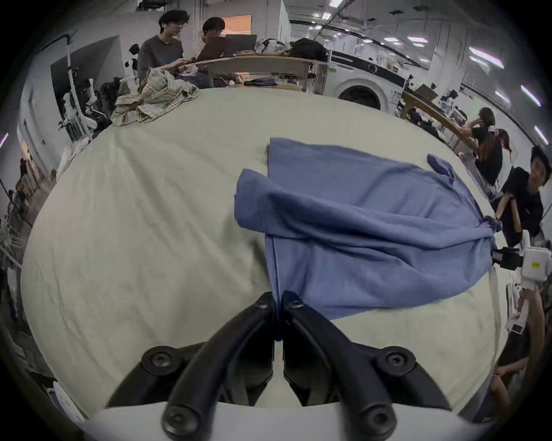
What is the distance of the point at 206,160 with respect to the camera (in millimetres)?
230

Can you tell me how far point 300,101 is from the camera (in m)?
0.474

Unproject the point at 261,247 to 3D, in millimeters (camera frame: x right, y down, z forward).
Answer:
(-15, 26, 159)

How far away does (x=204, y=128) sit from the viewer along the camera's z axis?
11.66 inches

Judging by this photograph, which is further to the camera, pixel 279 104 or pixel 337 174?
pixel 279 104

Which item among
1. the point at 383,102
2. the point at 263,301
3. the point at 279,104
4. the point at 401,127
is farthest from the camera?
the point at 383,102

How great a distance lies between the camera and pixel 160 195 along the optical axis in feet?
0.611

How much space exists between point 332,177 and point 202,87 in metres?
1.386

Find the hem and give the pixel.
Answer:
(278, 298)

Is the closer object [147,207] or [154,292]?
[154,292]

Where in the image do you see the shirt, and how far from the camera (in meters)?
(373, 232), 0.150 meters

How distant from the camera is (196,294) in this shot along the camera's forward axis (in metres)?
0.129

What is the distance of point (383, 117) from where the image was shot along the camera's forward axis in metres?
0.544

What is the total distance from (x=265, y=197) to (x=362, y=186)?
141mm

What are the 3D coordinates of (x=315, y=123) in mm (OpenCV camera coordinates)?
(96, -237, 346)

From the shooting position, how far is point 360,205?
0.185 metres

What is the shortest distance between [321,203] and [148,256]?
19.0cm

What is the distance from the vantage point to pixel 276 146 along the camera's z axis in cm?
25.1

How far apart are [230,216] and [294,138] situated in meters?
0.208
